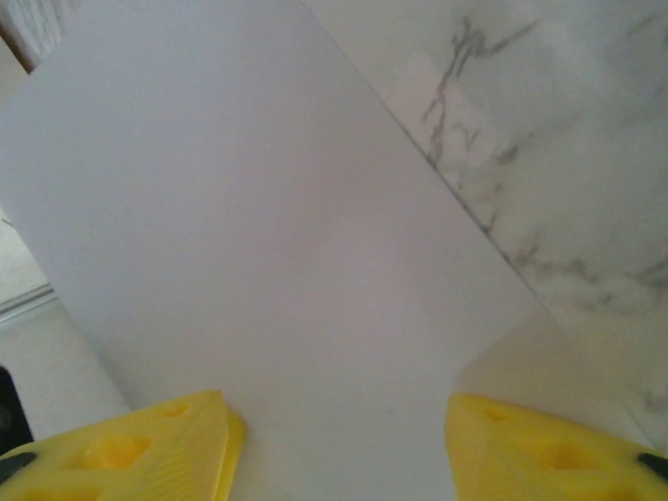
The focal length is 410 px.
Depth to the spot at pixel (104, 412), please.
Around 81.7 centimetres
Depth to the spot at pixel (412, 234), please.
Around 8.5 centimetres
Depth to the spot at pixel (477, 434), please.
Around 7.5 centimetres
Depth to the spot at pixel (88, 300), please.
Around 20.8 centimetres
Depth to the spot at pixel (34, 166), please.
Around 18.8 centimetres
